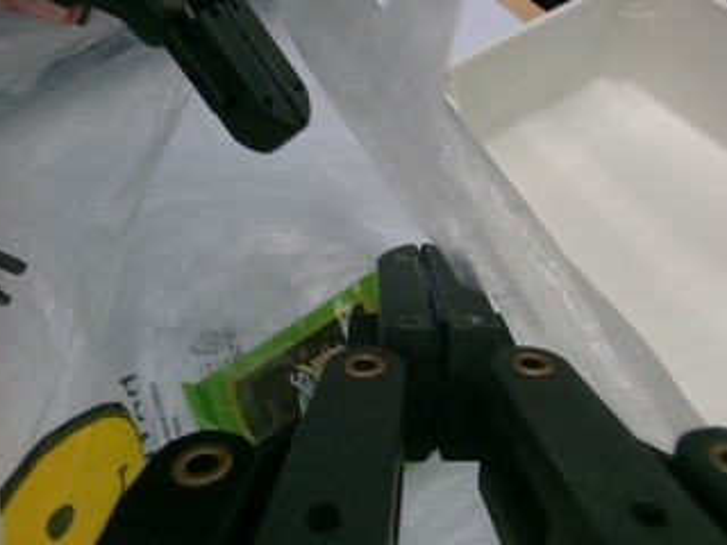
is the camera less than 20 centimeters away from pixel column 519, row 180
No.
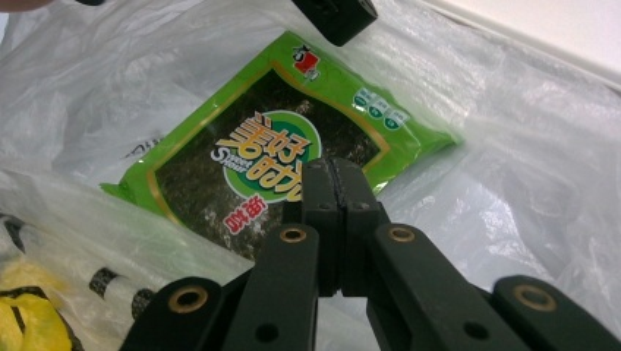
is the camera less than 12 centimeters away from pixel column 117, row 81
No.
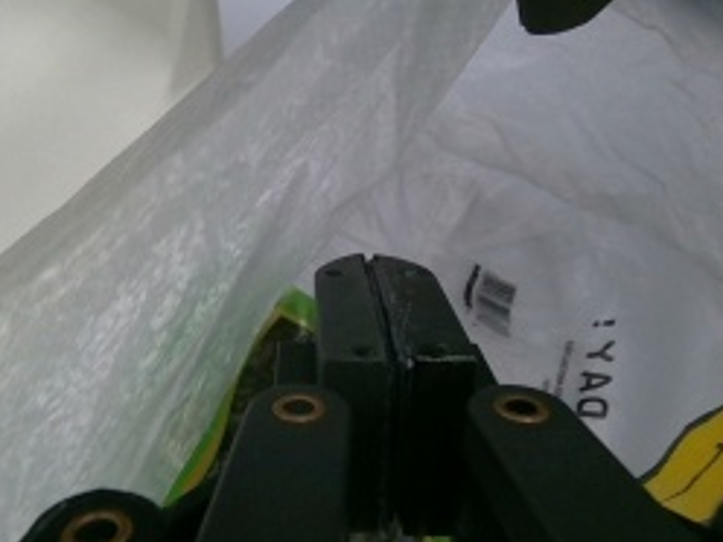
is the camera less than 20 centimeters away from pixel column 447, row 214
No.
